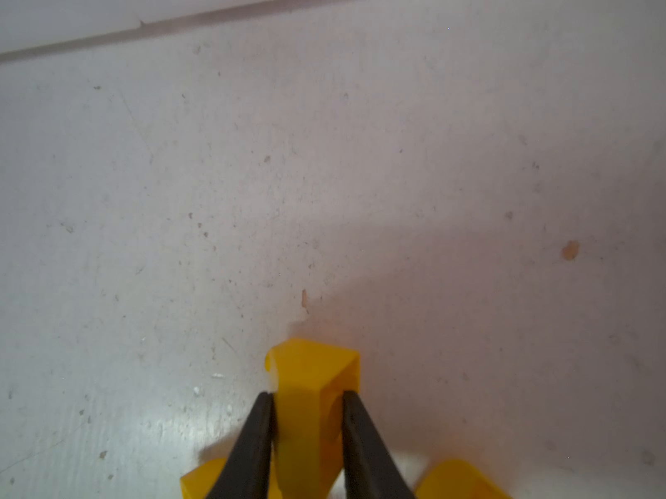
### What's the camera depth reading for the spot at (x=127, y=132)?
Estimated at 12.4 cm.

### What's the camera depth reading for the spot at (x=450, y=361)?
Estimated at 12.1 cm.

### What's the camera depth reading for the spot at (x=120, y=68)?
Estimated at 12.6 cm.

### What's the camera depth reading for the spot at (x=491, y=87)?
Estimated at 12.9 cm.

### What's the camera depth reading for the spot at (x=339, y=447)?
Estimated at 8.7 cm.

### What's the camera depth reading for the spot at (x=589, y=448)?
Estimated at 12.0 cm.

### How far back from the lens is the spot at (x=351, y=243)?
Close to 12.3 cm.

